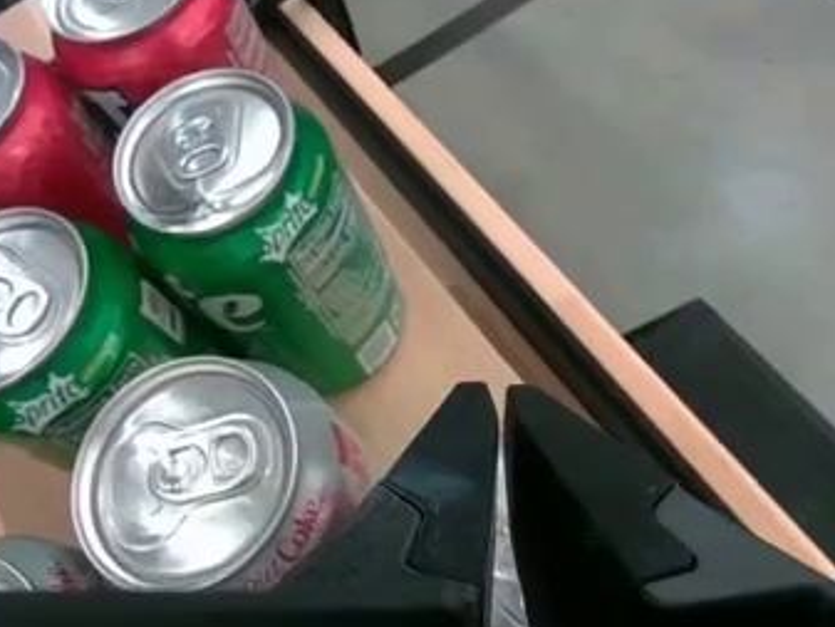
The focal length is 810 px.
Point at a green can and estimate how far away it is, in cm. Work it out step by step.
Pixel: (256, 241)
Opposite edges: (166, 281), (354, 191)
Apparent span = √((354 − 166)² + (281 − 191)²) = 208 px
Physical span ≈ 5.9 cm
Distance from the camera = focal length × physical span / apparent span = 810 × 5.9 / 208 = 23.0 cm
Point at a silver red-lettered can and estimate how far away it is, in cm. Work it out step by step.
Pixel: (219, 472)
Opposite edges: (75, 474), (367, 474)
Apparent span = 367 − 75 = 292 px
Physical span ≈ 6.8 cm
Distance from the camera = focal length × physical span / apparent span = 810 × 6.8 / 292 = 18.9 cm
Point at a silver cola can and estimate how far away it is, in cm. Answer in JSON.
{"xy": [13, 563], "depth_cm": 18.1}
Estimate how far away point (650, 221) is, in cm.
145.4
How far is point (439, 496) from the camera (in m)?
0.072
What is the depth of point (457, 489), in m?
0.074
